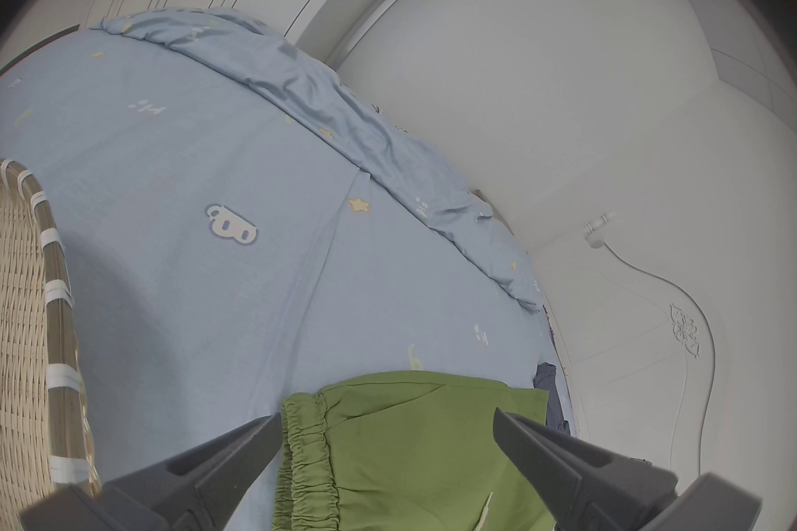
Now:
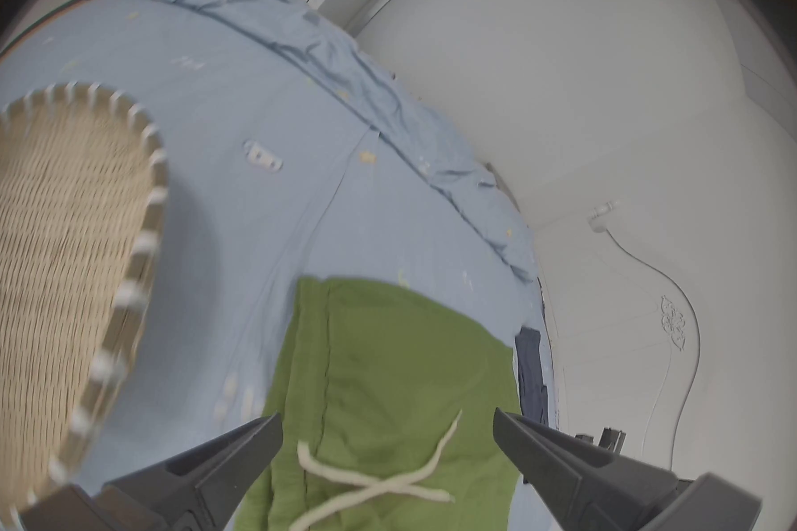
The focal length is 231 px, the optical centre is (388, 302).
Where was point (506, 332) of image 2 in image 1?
[524, 379]
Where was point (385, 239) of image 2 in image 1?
[389, 311]
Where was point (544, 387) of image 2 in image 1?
[565, 423]
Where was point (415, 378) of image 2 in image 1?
[443, 490]
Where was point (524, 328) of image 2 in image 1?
[539, 366]
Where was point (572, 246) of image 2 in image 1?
[573, 266]
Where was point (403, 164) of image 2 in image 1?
[399, 209]
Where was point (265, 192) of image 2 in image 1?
[232, 278]
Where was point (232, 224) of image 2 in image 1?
[189, 333]
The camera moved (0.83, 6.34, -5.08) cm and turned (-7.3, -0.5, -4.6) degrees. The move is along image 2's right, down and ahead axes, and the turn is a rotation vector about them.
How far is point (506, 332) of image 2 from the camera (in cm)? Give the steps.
In image 1: (524, 379)
Lens distortion: too large to triangulate
Estimated depth: about 53.1 cm
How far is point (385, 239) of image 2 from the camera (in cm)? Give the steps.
In image 1: (389, 311)
Lens distortion: small
Without the rotation = (389, 311) rotated by (7.3, 0.5, 4.6) degrees = (391, 282)
Parallax in y = 282 - 239 = 43 px
Pixels from centre = 282 - 302 = -20 px
Depth = (focal length * move down - pixels from centre * move ahead) / parallax = (231 * 6.34 - (-20) * (-5.08)) / 43 = (1464.54 - 101.6) / 43 = 1362.94 / 43 = 31.7 cm
